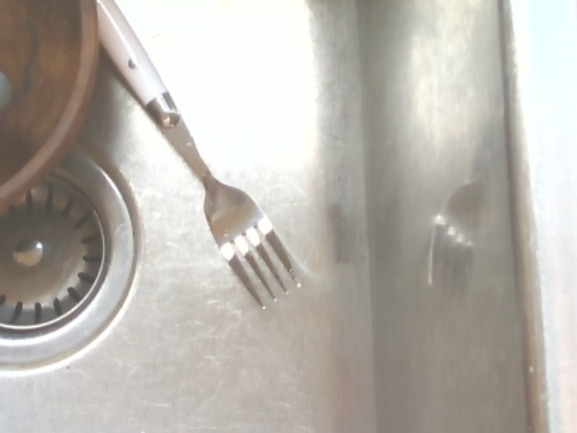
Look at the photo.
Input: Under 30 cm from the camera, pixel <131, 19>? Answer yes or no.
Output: No.
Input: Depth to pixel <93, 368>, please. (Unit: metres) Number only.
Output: 0.402
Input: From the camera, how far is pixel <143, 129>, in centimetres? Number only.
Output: 41.5
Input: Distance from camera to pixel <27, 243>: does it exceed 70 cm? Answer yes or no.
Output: No.
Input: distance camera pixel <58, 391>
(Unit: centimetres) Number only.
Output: 40.0
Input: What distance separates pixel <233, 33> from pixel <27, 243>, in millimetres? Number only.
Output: 146
